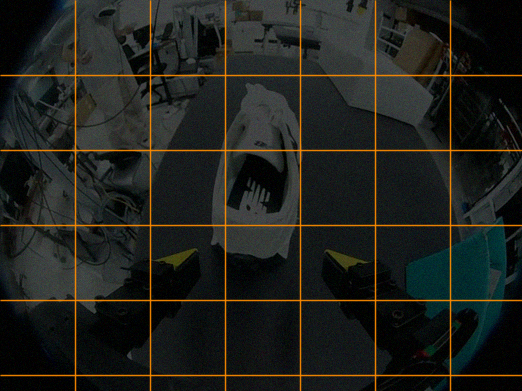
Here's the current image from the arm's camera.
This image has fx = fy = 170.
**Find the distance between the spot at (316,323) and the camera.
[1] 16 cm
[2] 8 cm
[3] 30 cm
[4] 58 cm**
1

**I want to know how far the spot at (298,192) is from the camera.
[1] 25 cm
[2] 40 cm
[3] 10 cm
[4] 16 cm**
4

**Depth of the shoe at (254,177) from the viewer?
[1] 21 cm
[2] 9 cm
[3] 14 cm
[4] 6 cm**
1

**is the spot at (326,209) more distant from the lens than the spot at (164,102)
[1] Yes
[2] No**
2

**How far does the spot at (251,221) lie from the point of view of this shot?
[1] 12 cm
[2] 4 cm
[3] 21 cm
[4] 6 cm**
1

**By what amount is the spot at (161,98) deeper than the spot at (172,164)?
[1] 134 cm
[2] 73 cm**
1

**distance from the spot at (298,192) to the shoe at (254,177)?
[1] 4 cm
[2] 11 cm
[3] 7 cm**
3

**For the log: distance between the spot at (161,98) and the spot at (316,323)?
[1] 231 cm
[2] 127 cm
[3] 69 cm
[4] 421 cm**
1

